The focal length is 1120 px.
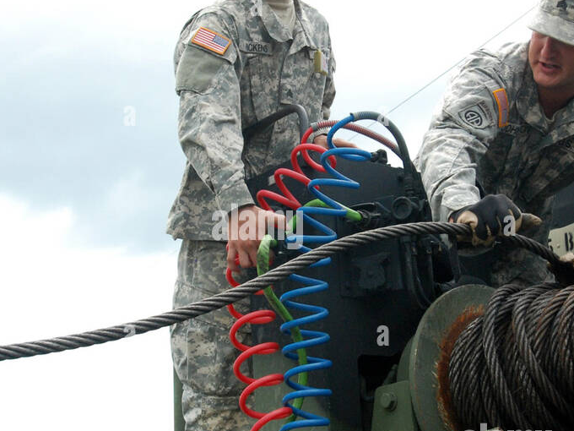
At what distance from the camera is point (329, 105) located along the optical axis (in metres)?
4.75

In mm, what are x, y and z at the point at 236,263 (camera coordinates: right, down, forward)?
(-166, 158, 3693)

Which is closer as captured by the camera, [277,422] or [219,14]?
[277,422]

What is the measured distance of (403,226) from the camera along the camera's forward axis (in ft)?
11.1

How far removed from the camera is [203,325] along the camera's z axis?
4.01m

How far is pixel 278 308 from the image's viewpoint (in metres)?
3.44

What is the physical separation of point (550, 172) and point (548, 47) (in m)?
0.57

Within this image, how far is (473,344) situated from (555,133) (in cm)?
157

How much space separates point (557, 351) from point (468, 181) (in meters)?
0.99

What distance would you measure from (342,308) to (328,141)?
1.92 feet

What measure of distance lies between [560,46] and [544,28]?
0.13 metres

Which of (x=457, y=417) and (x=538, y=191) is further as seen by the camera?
(x=538, y=191)

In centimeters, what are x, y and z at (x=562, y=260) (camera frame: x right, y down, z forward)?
(86, 14, 350)

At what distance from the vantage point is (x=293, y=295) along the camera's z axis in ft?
11.3

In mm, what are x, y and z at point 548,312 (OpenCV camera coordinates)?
(720, 267, 3093)

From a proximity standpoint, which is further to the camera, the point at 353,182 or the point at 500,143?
the point at 500,143

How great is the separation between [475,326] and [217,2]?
1.71 m

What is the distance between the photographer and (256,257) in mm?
3611

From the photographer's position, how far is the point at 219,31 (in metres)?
4.17

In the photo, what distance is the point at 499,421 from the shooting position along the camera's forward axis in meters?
3.18

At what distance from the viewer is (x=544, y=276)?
4.28 metres
